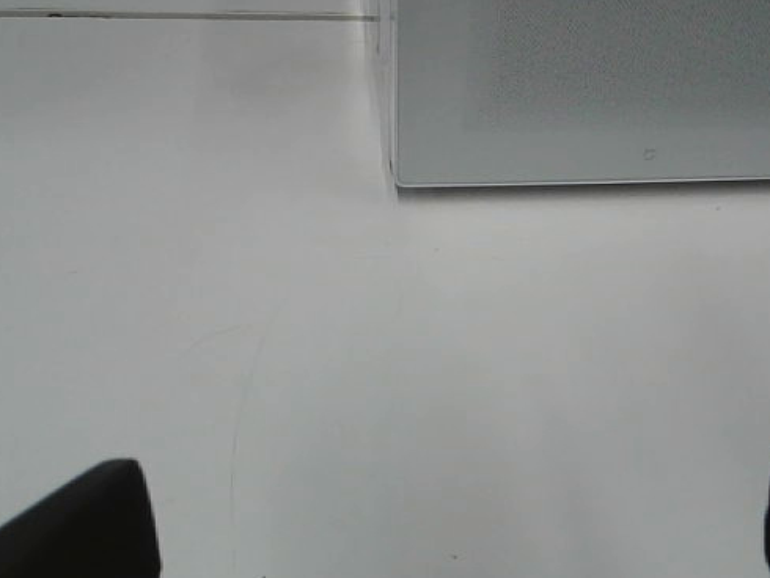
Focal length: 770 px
claw alignment to the microwave at <517, 85> - Right by 38 mm, up by 42 mm
